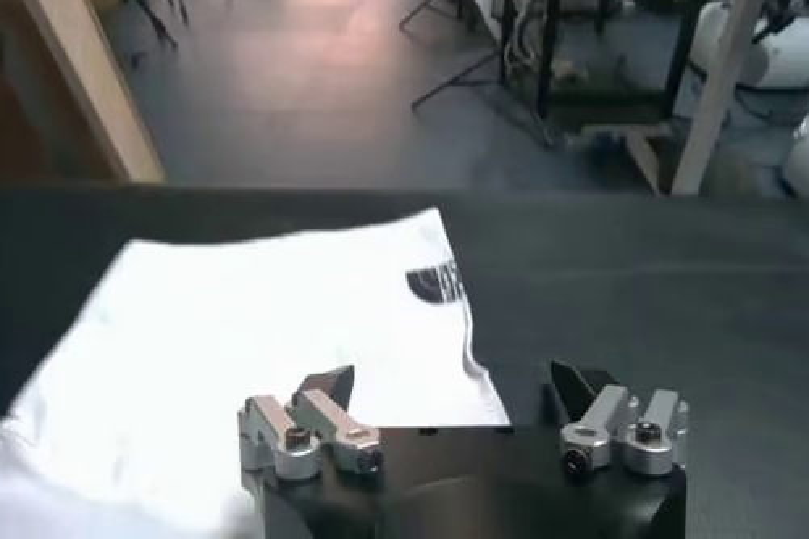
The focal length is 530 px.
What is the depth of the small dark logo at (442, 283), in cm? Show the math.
Real size ≈ 2.6 cm
Edges: (413, 291), (461, 279)
Size in pixels = √((461 - 413)² + (291 - 279)²) = 49 px
Distance = focal length × real size / size in pixels = 530 × 2.6 / 49 = 28.1 cm
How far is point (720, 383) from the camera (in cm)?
22.2
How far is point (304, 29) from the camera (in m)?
3.035
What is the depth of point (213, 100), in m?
2.354
